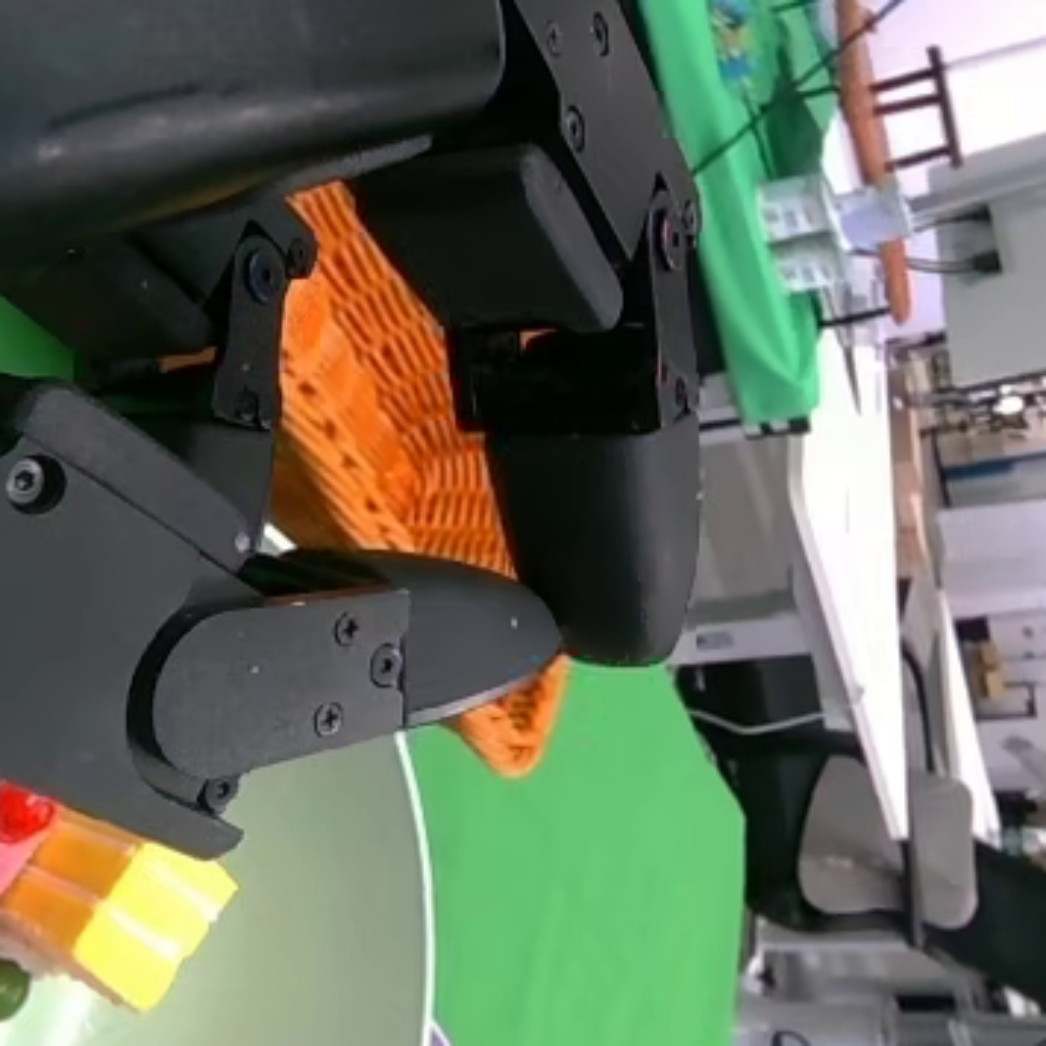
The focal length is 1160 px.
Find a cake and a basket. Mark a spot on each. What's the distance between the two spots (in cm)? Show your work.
Cake: at (113, 906), depth ≈ 24.1 cm
Basket: at (342, 359), depth ≈ 46.6 cm
Gap in the image plane ≈ 12.8 cm
Depth gap = 46.6 - 24.1 = 22.5 cm
Straight-line distance = √(gap in the image plane² + depth gap²) = √(12.8² + 22.5²) = 25.9 cm
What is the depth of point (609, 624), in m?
0.15
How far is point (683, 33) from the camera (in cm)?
90.7
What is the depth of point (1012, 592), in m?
4.80
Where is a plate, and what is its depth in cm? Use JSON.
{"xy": [295, 1021], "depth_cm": 29.8}
